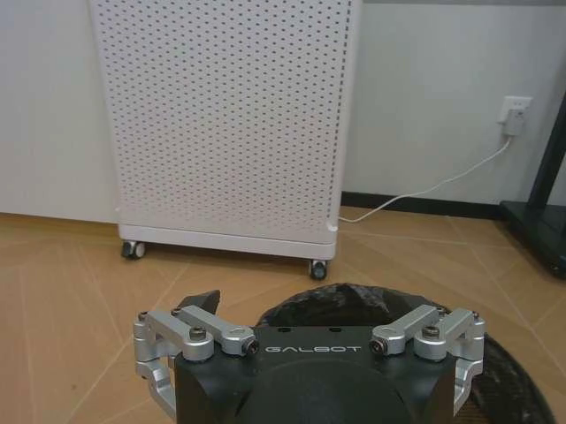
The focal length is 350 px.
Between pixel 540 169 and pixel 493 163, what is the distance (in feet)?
0.469

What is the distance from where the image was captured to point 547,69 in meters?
1.082

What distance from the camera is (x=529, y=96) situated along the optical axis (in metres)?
1.118

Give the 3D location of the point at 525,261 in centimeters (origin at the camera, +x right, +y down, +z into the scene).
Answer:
(70.7, 13.0, 101.2)

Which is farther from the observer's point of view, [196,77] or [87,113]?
[87,113]

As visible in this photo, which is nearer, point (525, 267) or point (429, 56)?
point (525, 267)

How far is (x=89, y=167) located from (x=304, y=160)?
560 millimetres

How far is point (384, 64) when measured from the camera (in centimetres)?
114.8

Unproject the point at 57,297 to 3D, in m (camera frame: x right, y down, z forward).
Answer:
(-0.503, 0.179, 0.763)

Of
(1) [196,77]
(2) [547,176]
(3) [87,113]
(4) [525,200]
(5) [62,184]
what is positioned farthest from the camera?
(4) [525,200]

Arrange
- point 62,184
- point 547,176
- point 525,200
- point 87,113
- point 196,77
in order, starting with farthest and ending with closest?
point 525,200 → point 547,176 → point 62,184 → point 87,113 → point 196,77

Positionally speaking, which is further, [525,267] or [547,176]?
[547,176]

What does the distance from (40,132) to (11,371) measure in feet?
1.896

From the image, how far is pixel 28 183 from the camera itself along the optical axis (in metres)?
0.929

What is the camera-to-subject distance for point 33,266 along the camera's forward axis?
86.9cm

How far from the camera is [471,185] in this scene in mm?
1255

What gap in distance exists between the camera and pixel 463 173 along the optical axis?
1.243 m

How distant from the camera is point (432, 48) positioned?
110.9 cm

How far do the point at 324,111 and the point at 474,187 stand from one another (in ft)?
2.688

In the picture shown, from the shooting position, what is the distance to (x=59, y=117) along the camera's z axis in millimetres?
846

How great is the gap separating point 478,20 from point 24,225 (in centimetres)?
154.5

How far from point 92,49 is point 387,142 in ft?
3.075

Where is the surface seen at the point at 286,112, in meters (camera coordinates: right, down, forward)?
(0.004, -0.218, 0.728)
